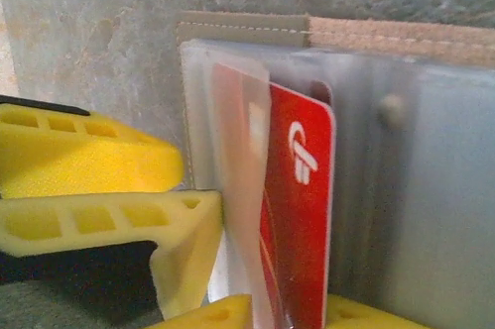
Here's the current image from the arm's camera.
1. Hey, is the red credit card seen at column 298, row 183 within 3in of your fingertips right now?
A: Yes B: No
A
